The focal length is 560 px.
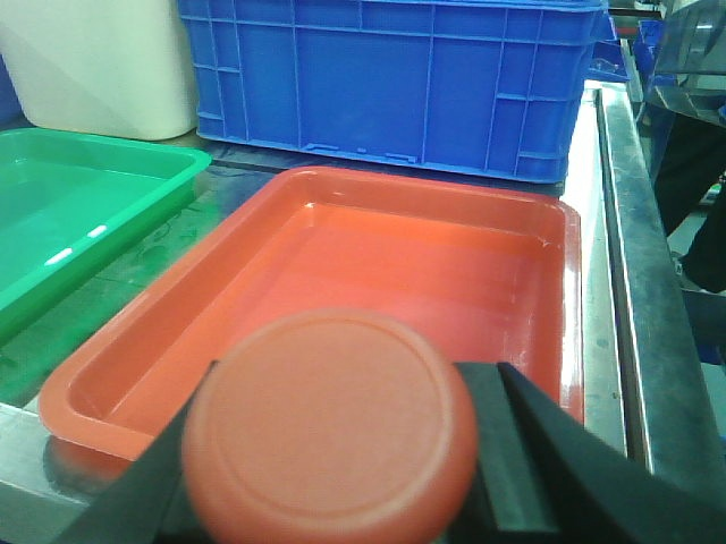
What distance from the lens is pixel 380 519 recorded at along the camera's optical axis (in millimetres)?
61

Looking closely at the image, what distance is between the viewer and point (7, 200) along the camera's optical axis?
0.529 metres

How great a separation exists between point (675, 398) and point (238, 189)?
411 mm

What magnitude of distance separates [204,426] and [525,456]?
0.150 ft

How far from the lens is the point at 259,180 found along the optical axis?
0.570 metres

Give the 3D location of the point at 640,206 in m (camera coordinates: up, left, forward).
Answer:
(0.039, -0.228, 0.465)

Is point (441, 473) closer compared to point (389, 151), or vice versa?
point (441, 473)

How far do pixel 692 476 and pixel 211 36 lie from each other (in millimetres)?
556

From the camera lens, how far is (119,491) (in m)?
0.074

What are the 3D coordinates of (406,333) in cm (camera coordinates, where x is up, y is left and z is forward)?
(-1.1, -0.6, 7.9)

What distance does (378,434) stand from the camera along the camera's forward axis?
6.8 centimetres

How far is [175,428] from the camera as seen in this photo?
90 mm

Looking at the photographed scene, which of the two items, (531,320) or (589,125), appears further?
(589,125)

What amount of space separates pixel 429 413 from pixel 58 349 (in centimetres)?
35.0

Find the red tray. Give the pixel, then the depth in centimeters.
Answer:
(386, 260), 43.6 centimeters

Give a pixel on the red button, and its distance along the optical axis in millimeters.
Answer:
(330, 436), 68 millimeters

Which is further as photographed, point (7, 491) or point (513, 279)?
point (513, 279)

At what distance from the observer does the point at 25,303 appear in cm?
36.1

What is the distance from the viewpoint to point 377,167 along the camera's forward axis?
58.8cm
